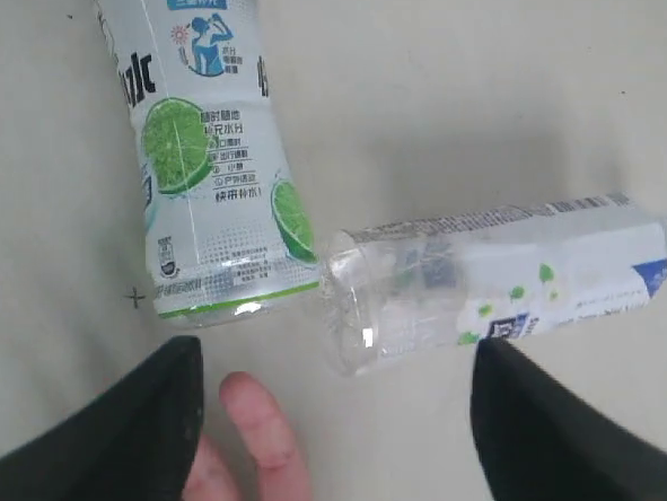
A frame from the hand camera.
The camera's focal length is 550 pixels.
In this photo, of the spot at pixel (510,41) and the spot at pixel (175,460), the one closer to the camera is the spot at pixel (175,460).
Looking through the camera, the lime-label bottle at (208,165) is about 0.210 meters away.
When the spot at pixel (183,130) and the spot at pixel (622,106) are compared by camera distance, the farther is the spot at pixel (622,106).
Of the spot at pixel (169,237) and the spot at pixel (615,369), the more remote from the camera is the spot at pixel (615,369).
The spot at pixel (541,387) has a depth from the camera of 0.096 meters.
